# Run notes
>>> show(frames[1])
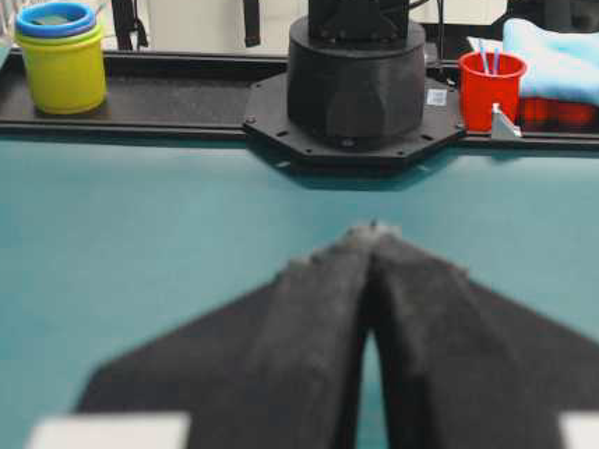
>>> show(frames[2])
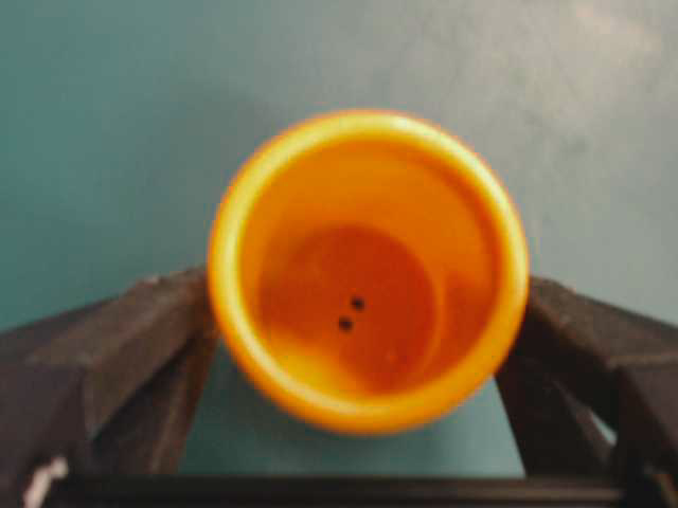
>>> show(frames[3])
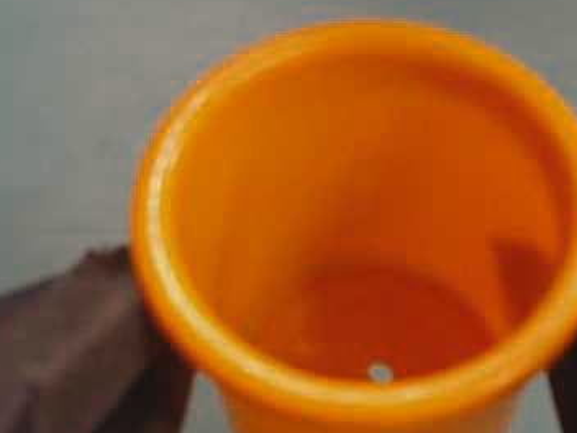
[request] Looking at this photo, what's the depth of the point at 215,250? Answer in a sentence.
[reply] The point at 215,250 has a depth from the camera of 137 mm.
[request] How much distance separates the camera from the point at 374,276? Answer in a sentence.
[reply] The depth of the point at 374,276 is 159 mm.
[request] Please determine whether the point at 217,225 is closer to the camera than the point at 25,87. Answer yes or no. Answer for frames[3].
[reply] Yes.
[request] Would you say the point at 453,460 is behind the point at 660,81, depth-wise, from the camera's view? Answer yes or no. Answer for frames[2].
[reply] No.
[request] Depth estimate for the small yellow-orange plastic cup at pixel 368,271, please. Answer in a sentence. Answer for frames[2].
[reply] The small yellow-orange plastic cup at pixel 368,271 is at a depth of 179 mm.
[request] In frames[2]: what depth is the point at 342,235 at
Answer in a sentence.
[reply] Looking through the camera, the point at 342,235 is about 180 mm away.
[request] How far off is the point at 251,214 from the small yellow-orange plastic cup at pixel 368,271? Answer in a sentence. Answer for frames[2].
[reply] The direct distance between the small yellow-orange plastic cup at pixel 368,271 and the point at 251,214 works out to 62 mm.
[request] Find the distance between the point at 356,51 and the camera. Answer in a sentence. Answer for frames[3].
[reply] The camera sees the point at 356,51 at a depth of 130 mm.
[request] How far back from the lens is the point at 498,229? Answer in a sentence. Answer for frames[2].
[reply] The range from the camera to the point at 498,229 is 126 mm.
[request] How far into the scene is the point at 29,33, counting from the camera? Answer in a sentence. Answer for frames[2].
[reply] The depth of the point at 29,33 is 200 mm.
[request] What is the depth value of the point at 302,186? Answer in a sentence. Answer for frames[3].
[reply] The camera's distance to the point at 302,186 comes out to 146 mm.
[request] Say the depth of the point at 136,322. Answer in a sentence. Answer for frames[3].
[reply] The camera's distance to the point at 136,322 comes out to 107 mm.
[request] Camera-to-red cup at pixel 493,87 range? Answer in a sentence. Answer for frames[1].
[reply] The estimated depth of the red cup at pixel 493,87 from the camera is 808 mm.
